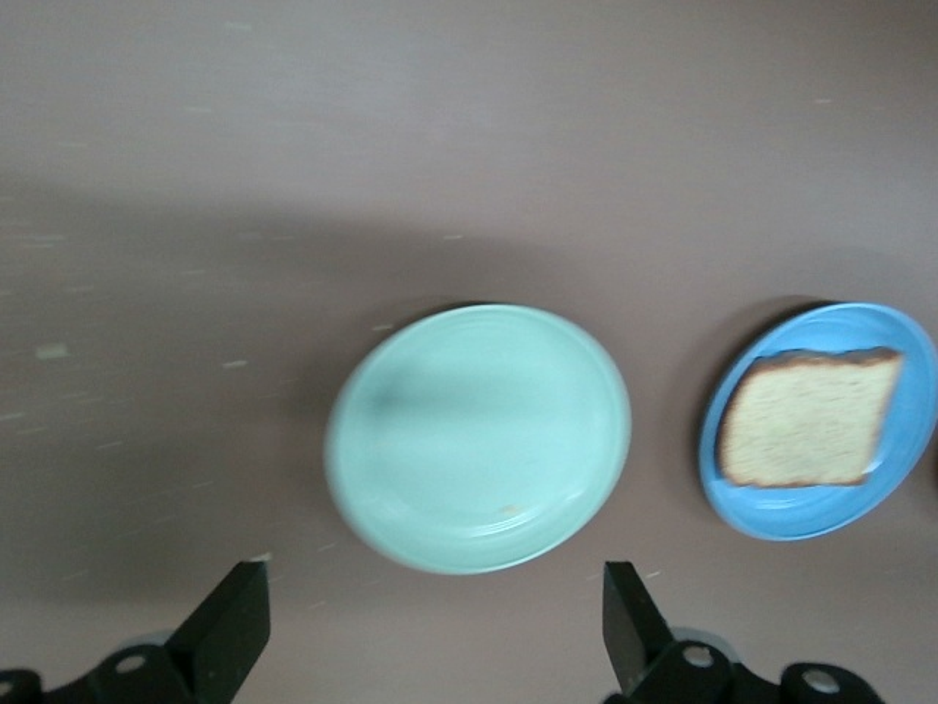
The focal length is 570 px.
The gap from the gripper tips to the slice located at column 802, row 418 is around 14.6 inches.
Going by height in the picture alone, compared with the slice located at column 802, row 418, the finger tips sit lower.
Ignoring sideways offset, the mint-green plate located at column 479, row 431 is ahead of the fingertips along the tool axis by 9.2 inches.
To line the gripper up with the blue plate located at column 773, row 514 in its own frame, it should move 10.1 inches to the right and 3.6 inches down.
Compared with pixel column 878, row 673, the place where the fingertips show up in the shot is higher.
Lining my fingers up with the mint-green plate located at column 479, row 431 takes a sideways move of 0.6 inches to the right.
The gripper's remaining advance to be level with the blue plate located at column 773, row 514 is 11.6 inches.
